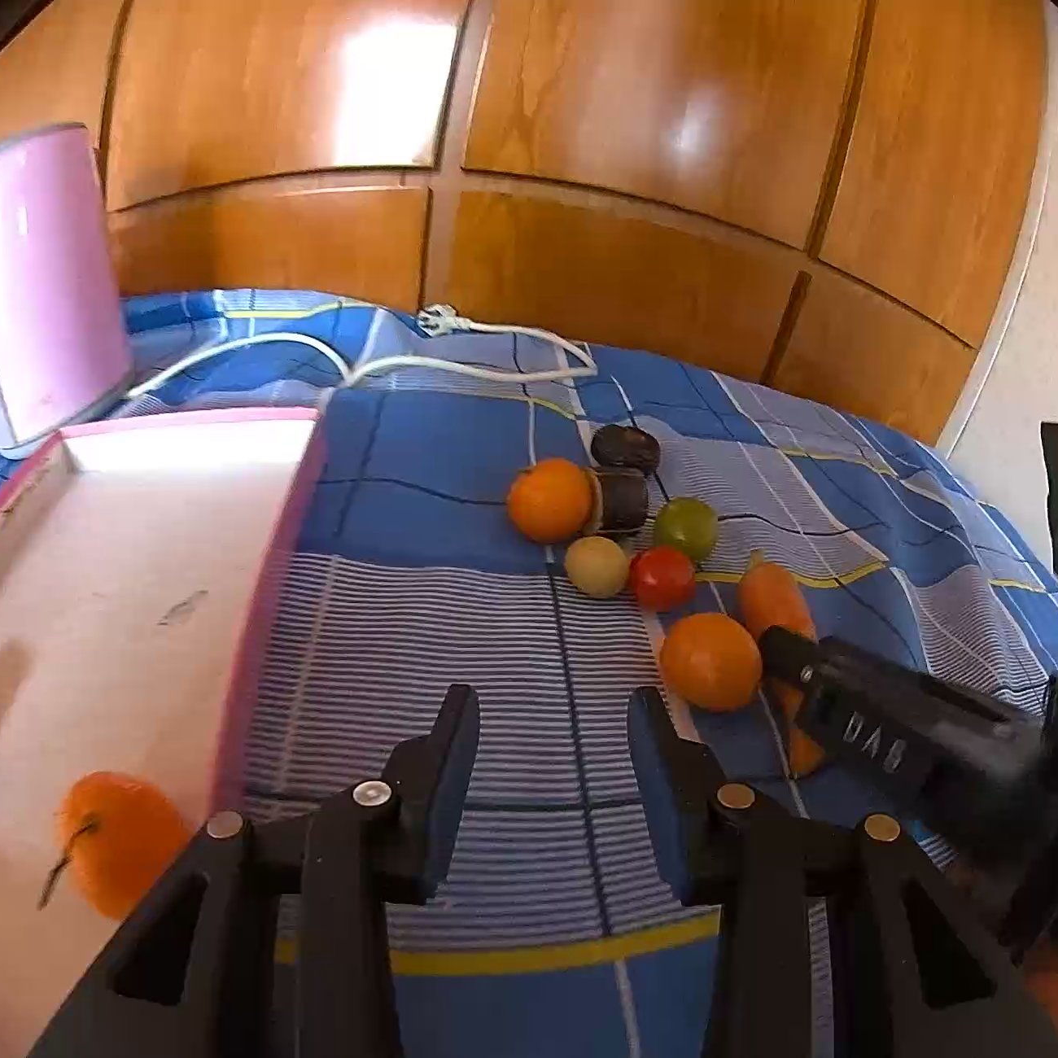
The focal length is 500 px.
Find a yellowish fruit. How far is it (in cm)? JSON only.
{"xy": [593, 560], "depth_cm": 20.5}
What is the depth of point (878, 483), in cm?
37.3
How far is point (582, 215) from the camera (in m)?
0.377
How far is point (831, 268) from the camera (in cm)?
42.0
